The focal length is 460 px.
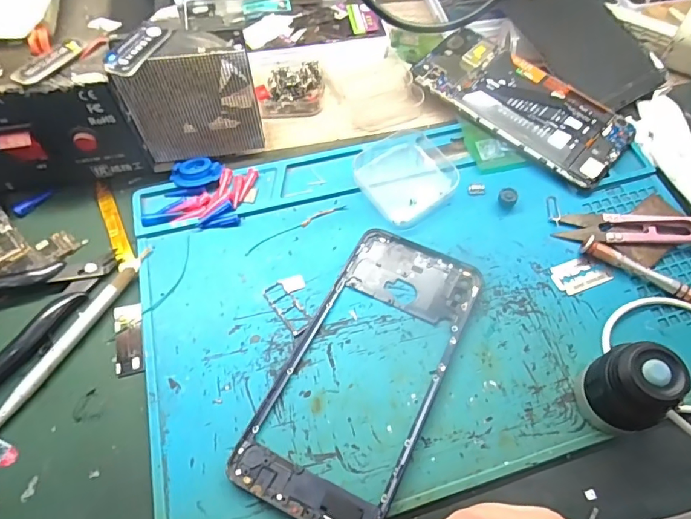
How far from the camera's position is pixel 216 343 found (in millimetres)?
282

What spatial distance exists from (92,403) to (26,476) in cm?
4.5

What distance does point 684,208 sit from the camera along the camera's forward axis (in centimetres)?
31.4

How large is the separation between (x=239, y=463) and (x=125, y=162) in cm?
21.7

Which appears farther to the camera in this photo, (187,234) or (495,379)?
(187,234)

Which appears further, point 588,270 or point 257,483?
point 588,270

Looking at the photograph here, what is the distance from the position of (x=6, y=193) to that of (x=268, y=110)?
7.54 inches

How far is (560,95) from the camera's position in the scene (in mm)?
359

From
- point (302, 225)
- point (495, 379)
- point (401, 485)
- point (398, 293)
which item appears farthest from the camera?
point (302, 225)

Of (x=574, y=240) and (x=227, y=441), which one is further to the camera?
(x=574, y=240)

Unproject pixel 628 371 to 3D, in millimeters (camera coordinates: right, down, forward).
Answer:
(136, 54, 209)

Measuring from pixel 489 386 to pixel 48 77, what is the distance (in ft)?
1.004

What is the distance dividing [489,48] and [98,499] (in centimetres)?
41.8

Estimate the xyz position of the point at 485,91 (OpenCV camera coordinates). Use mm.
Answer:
(112, -133, 360)

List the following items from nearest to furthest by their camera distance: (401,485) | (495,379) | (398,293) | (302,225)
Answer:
(401,485), (495,379), (398,293), (302,225)

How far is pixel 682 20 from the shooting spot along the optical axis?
0.370m

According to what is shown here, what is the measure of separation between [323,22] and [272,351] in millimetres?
318

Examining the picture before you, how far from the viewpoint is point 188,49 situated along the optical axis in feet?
0.943

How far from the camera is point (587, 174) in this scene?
0.326 m

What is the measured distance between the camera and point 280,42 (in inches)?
16.86

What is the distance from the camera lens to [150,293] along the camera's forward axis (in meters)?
0.300

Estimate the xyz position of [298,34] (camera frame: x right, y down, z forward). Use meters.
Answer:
(-0.042, -0.205, 0.431)

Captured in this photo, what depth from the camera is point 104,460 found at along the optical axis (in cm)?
25.3
